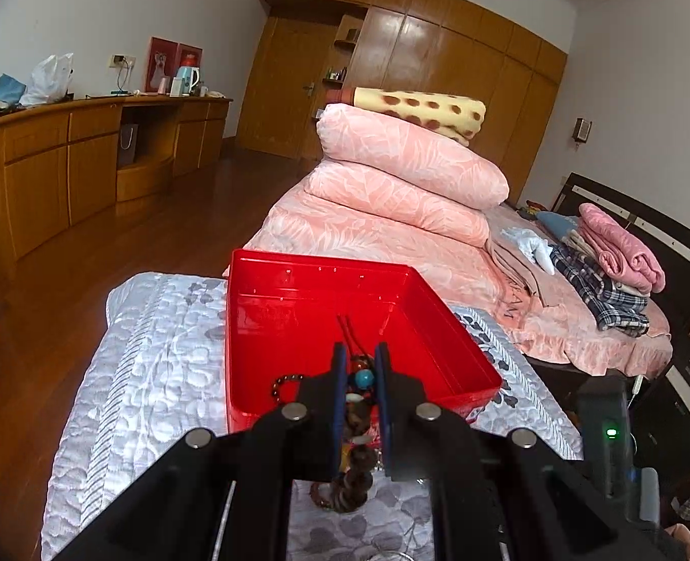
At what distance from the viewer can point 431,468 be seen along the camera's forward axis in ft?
0.20

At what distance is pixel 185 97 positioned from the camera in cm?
167.0

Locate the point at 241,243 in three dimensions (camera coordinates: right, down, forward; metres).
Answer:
(-0.538, -0.188, 1.554)

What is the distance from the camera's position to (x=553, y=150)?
2.62m

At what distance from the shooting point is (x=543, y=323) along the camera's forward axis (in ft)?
2.82

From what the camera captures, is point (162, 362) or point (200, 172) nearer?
point (162, 362)

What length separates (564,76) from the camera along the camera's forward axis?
2391 millimetres

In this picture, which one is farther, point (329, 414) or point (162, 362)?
point (162, 362)

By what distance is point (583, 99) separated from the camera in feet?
6.85

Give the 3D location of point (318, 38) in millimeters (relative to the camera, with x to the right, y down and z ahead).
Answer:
(-372, -2992, 3022)

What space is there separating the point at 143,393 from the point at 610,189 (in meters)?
2.83

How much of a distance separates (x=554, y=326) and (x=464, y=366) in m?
0.77

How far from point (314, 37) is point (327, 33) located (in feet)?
0.55

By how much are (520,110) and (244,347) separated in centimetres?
379.5

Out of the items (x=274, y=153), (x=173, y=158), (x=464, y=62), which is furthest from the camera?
(x=274, y=153)

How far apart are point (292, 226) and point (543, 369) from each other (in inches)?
36.79

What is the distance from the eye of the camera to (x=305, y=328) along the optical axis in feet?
1.23

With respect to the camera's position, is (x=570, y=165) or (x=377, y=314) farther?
(x=570, y=165)

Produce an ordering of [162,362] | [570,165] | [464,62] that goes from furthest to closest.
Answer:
[464,62], [570,165], [162,362]

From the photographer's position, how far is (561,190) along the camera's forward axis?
2338mm

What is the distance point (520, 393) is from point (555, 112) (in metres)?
3.77

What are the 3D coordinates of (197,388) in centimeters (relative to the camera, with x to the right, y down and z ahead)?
(-13.8, 10.0, 25.6)

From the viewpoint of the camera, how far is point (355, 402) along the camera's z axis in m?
0.11
